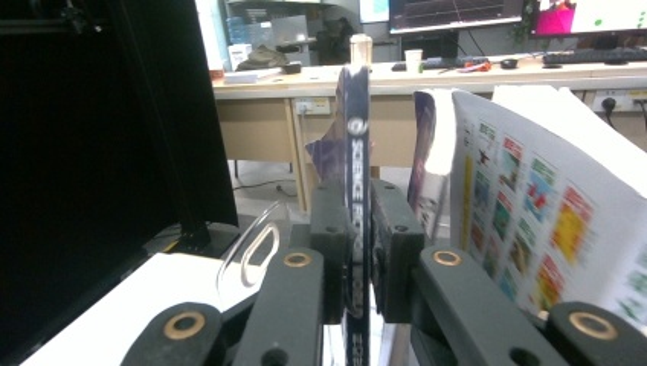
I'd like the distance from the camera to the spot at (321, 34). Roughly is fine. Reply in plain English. Along the camera's viewing axis, the spot at (321, 34) is 3.9 metres out.
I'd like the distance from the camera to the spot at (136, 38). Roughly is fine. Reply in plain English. Along the camera's viewing axis, the spot at (136, 38) is 1.2 metres out.
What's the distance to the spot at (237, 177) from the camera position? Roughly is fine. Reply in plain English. In camera coordinates, the spot at (237, 177) has a depth of 2.5 metres.
